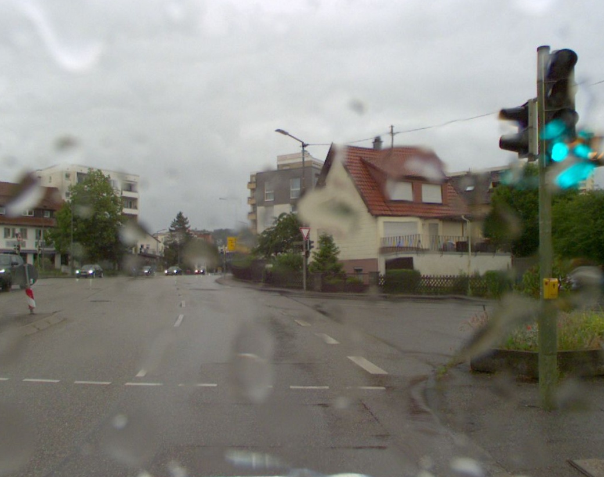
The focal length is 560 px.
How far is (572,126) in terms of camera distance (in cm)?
556

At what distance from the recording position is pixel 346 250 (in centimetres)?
3569

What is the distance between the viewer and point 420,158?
3977cm

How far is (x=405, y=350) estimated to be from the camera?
400 inches

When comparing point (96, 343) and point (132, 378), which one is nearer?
point (132, 378)

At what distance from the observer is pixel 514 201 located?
41.2 metres

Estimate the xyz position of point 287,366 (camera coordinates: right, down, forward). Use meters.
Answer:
(-0.25, 1.88, 8.32)

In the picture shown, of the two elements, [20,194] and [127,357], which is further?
[20,194]

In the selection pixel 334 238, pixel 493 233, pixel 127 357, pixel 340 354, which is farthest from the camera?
pixel 493 233

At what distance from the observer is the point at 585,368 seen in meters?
6.90

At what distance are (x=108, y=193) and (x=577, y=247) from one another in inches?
2267

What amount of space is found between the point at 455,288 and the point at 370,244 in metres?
7.53

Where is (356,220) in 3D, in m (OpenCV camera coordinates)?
(3.19, -1.02, 34.85)

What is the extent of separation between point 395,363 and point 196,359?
311cm

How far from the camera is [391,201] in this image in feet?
113

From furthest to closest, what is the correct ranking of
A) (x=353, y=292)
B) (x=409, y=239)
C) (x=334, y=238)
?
(x=334, y=238), (x=409, y=239), (x=353, y=292)

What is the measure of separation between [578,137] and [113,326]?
10.6m

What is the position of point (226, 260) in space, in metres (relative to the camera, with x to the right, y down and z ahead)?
(-8.64, 2.41, 62.09)

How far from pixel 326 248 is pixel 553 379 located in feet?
85.2

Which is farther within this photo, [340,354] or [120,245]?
[120,245]

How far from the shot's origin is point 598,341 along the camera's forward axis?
24.4 ft

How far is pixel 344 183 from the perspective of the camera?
3604 cm

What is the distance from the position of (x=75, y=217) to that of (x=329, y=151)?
44577 mm
